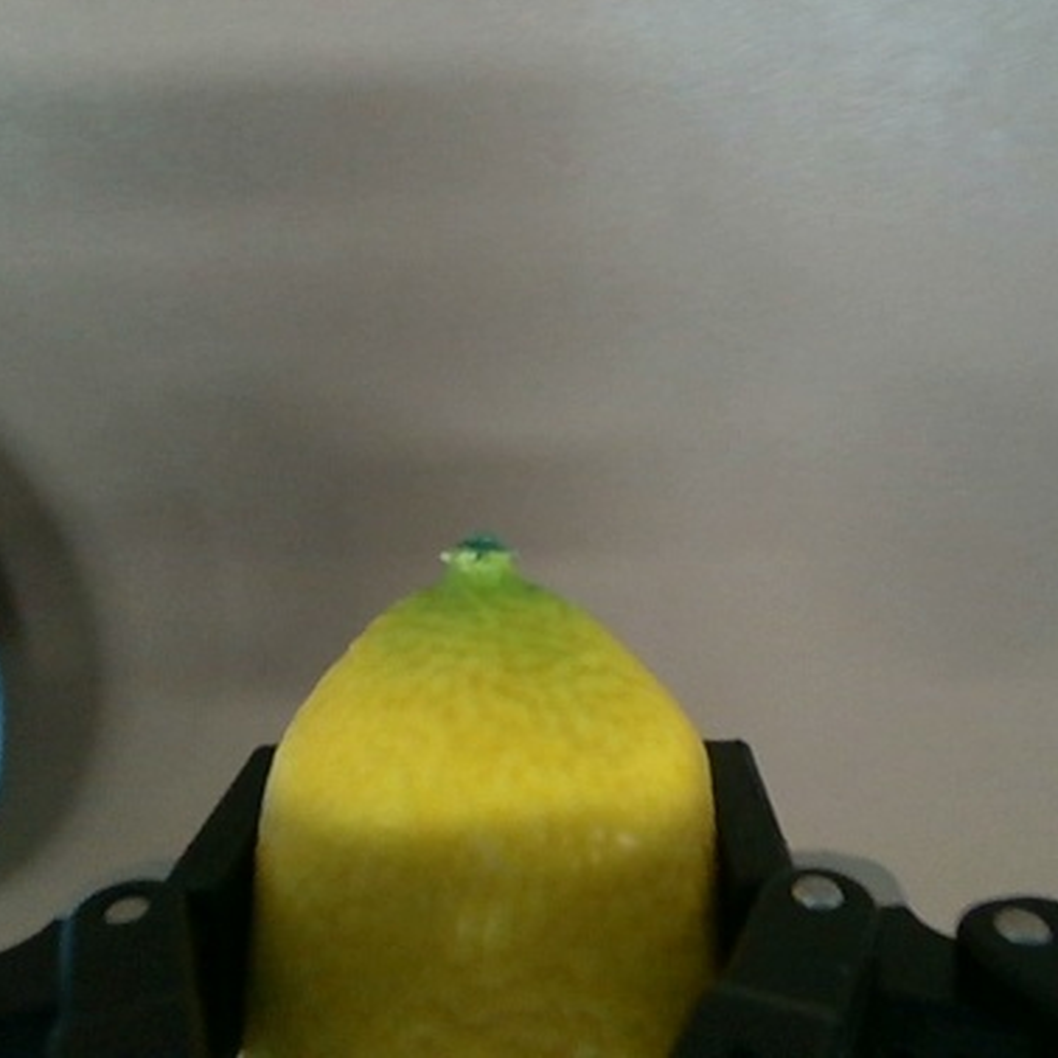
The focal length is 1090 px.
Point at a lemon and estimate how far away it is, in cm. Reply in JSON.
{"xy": [489, 846], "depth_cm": 11.3}
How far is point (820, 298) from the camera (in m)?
0.279
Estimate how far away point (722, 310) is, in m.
0.280
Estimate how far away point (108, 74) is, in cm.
26.5
